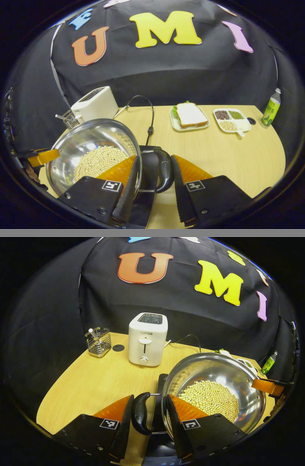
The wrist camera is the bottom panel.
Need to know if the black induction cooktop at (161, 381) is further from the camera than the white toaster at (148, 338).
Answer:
no
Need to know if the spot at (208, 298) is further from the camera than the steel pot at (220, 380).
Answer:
yes
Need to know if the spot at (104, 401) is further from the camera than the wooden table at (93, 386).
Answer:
no
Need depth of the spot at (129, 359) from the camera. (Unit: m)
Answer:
0.347 m
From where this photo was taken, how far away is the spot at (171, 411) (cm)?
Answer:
9.4 cm
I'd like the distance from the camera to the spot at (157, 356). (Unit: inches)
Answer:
13.0 in
